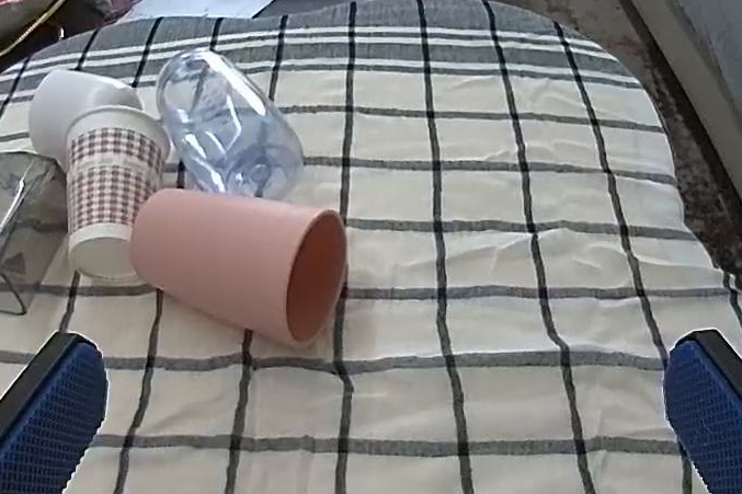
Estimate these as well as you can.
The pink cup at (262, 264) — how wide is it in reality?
7 cm
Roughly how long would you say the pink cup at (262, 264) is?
12 cm
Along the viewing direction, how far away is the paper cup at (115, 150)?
39 cm
